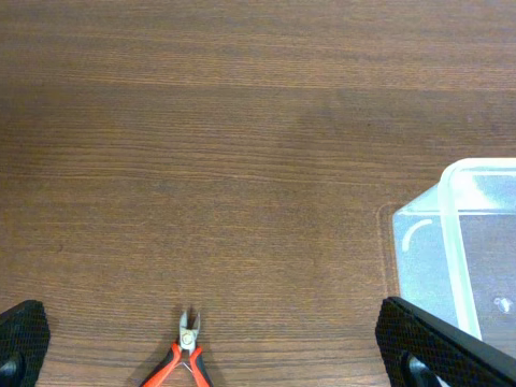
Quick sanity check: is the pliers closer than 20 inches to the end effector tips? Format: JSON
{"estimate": true}
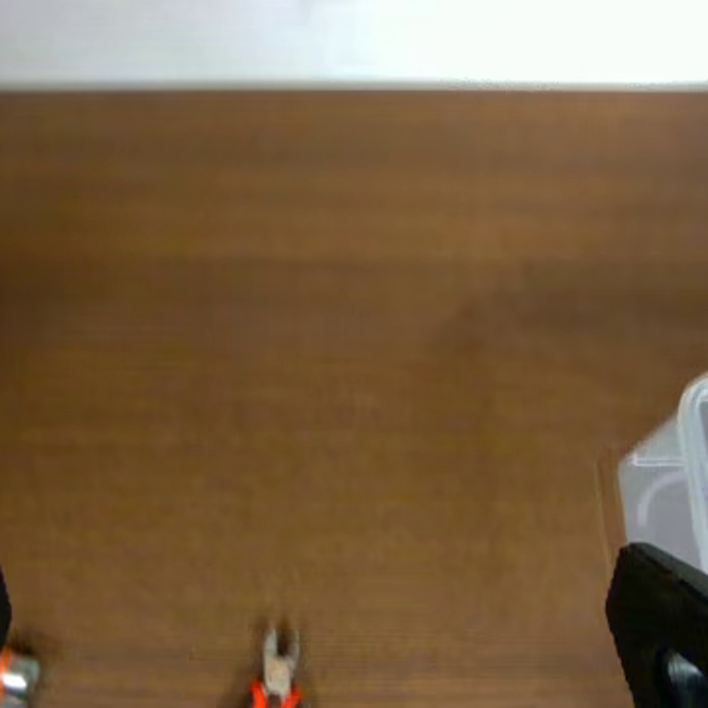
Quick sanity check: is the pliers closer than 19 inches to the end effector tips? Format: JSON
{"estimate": true}
